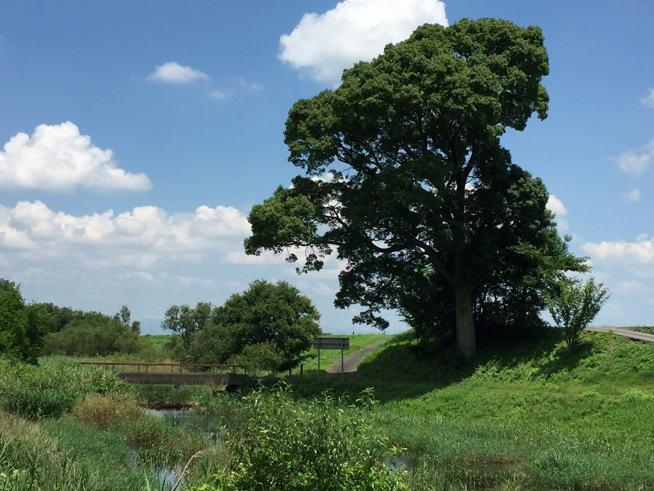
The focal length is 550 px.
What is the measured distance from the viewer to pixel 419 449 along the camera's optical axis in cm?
1789

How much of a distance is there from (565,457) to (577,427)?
561cm

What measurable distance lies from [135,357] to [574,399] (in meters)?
49.6

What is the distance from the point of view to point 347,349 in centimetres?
5122

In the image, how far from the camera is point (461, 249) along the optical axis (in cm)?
3067

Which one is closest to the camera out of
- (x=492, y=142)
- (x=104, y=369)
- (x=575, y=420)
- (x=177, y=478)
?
(x=177, y=478)

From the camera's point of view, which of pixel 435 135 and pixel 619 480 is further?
pixel 435 135

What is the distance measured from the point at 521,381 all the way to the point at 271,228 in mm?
14903

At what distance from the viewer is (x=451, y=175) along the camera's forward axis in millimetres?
30922

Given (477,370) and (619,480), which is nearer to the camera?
(619,480)

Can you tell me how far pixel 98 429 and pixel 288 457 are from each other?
12781mm

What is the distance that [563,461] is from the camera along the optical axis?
14406mm

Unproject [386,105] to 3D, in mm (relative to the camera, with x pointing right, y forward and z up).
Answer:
(2999, 27844, 7070)

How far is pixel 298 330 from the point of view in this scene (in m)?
44.9

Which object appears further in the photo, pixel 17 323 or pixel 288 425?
pixel 17 323

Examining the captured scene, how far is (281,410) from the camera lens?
830cm

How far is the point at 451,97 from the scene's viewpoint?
2758cm

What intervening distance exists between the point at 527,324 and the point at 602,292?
5704 mm

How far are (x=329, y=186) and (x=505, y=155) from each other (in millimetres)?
10323

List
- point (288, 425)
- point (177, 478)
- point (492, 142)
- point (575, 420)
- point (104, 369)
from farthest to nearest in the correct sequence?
1. point (492, 142)
2. point (104, 369)
3. point (575, 420)
4. point (177, 478)
5. point (288, 425)

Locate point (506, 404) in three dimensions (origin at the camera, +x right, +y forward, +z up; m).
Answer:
(7.56, 23.27, -6.71)

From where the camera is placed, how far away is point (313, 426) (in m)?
8.04

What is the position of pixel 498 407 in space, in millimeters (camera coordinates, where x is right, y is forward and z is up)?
(7231, 23266, -6843)
